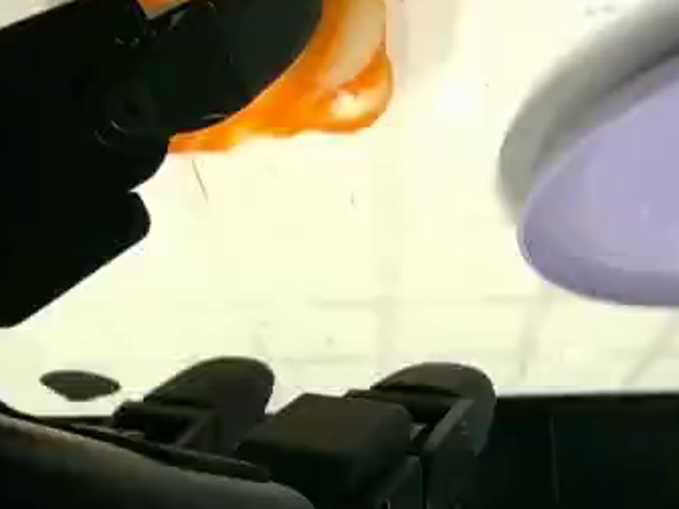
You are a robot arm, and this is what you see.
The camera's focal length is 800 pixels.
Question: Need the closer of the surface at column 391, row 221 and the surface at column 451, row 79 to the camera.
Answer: surface at column 451, row 79

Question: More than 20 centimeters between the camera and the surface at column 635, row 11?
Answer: yes

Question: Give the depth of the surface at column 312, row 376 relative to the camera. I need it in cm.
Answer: 57.0

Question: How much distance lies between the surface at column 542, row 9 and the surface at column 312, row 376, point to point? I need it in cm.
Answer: 36.4

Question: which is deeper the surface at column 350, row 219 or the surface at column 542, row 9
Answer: surface at column 350, row 219

